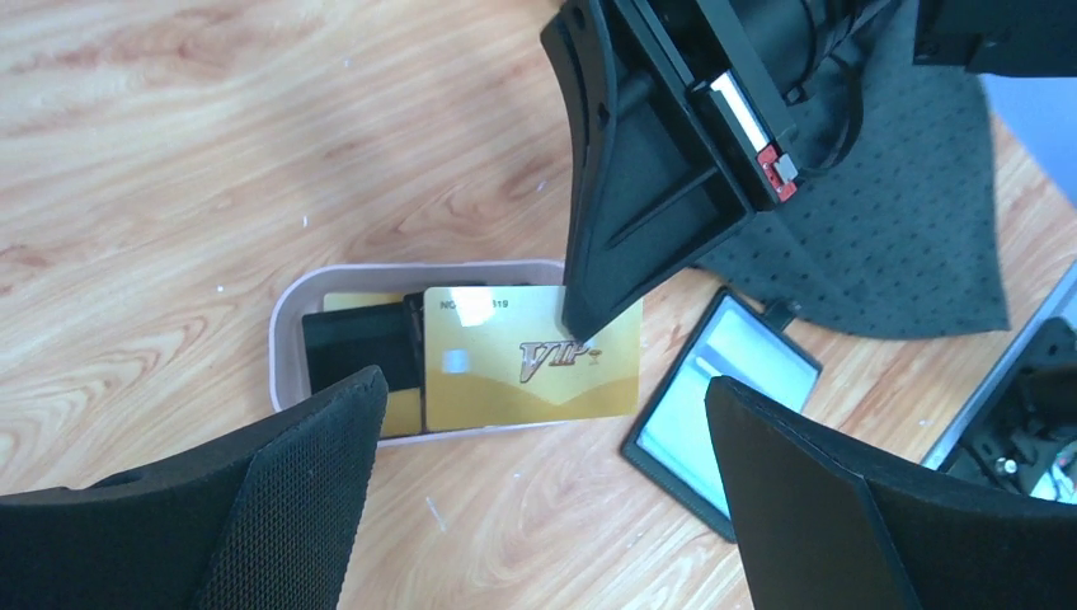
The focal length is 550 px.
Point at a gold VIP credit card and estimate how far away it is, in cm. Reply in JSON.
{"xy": [513, 375], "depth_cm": 21.1}
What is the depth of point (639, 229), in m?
0.206
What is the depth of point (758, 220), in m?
0.417
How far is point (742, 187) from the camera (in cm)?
19.8
